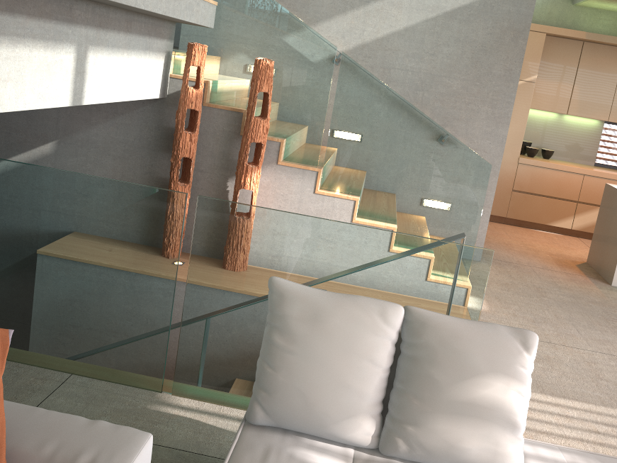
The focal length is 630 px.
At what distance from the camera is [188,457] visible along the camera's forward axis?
8.71 feet

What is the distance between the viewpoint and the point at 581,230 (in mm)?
8028

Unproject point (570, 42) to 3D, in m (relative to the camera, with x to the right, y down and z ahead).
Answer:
(3.34, -2.40, 7.69)

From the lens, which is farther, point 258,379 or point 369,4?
point 369,4

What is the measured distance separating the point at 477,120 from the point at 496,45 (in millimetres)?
725

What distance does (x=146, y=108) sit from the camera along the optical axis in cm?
485

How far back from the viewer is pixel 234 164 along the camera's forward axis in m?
4.86

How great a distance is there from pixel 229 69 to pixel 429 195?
5.99ft

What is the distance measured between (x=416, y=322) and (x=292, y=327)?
0.43 metres

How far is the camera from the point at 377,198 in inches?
192

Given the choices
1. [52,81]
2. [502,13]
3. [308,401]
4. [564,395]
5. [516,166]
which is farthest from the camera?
[516,166]

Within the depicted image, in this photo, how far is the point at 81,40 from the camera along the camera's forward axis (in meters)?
3.34

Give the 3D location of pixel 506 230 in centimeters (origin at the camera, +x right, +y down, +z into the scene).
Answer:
(250, -2, 784)

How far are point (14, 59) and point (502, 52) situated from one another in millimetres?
4388

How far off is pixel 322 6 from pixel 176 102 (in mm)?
1926

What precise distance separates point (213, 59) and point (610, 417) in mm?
3593

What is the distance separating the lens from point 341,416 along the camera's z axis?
2.15 m

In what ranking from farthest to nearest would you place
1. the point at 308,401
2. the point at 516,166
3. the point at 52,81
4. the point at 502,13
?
the point at 516,166 → the point at 502,13 → the point at 52,81 → the point at 308,401

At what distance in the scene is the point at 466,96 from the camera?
5856mm

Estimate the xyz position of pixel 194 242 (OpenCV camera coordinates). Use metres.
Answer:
(-0.52, 0.05, 2.88)

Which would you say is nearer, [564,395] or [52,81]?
[52,81]

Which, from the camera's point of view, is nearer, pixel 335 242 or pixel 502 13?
pixel 335 242

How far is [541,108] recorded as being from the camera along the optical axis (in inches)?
312
